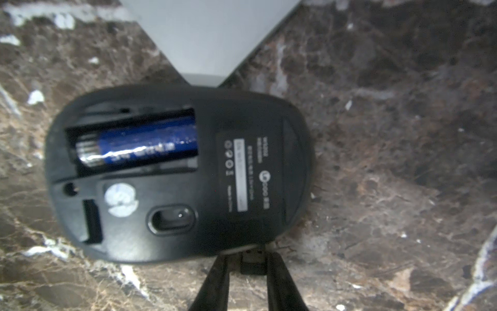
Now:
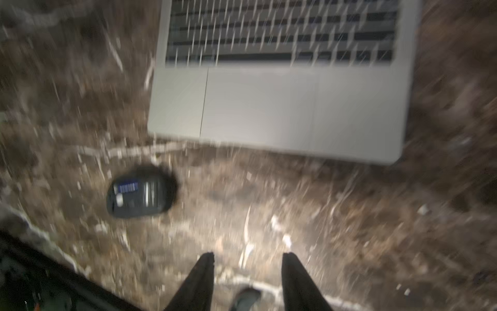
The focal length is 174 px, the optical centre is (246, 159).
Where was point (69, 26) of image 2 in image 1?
out of view
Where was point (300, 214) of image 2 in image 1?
out of view
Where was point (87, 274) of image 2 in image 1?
out of view
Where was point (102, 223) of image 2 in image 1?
[46, 234]
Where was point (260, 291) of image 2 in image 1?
out of view
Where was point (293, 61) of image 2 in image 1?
out of view
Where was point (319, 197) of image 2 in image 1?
out of view
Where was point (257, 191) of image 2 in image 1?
out of view
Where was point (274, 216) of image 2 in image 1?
out of view
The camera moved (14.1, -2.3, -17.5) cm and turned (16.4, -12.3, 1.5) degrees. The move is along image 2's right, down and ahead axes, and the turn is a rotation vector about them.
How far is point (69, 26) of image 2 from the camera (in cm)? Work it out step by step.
In image 1: out of view, so can't triangulate
Depth by eye ≈ 31.3 cm
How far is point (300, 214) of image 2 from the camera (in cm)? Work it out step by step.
In image 1: out of view, so can't triangulate
Depth by eye ≈ 20.5 cm
